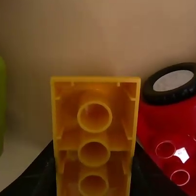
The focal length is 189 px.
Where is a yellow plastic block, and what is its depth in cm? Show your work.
Pixel: (94, 129)
Endpoints: (53, 136), (135, 136)
Size in the image = 135 − 53 = 82 px
Actual size ≈ 3.1 cm
Depth = focal length × actual size / size in the image = 189 × 3.1 / 82 = 7.1 cm
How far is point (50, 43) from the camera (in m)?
0.087
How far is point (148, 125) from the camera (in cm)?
7.9
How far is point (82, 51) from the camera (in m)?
0.089
